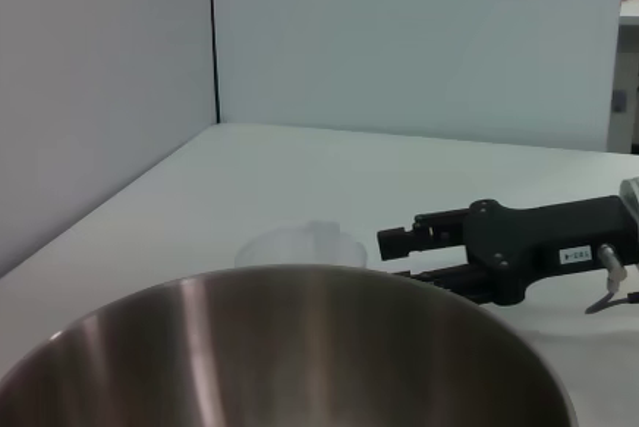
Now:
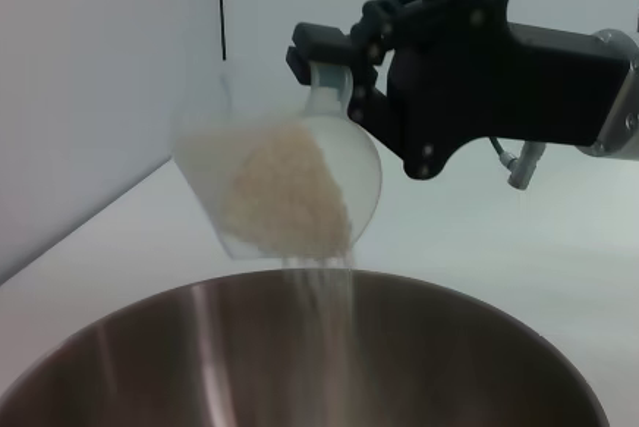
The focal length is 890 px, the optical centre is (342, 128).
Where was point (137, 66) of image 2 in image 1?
[129, 68]
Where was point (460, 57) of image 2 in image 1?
moved
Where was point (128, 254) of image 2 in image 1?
[119, 251]
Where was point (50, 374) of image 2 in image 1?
[46, 362]
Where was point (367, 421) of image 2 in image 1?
[348, 410]
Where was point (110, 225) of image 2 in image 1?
[102, 223]
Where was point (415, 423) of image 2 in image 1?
[394, 411]
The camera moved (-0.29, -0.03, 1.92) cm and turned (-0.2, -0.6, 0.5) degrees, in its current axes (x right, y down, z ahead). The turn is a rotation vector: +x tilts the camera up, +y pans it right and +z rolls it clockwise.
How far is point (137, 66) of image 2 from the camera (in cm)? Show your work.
Match in image 1: (129, 68)
Lens distortion: small
With the camera's turn undone = (129, 68) rotated by (0.2, 0.6, -0.5) degrees = (138, 67)
Disparity in x = 138 - 137 = 1 px, too small to triangulate
Depth by eye ≈ 74.3 cm
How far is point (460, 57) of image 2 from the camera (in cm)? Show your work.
Match in image 1: it moved, so can't triangulate
Depth by eye ≈ 35.3 cm
